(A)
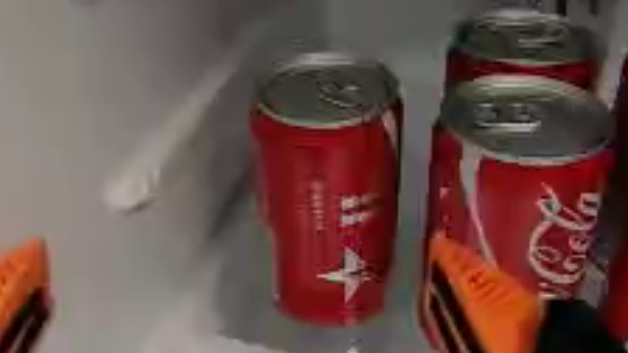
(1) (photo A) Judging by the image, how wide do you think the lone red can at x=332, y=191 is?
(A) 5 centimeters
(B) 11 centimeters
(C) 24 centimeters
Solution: A
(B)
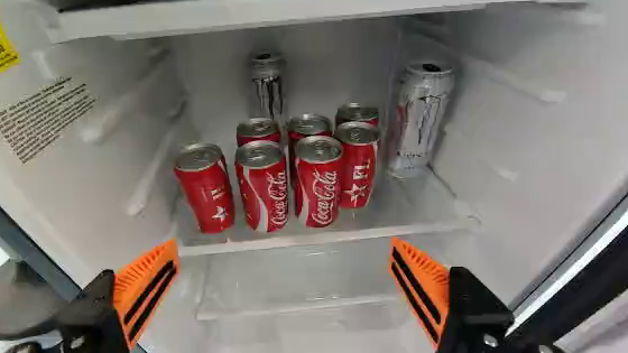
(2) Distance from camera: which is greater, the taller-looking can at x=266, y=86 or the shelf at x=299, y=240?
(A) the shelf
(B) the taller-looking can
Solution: B
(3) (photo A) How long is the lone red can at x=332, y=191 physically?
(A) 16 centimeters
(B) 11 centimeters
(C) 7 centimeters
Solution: B
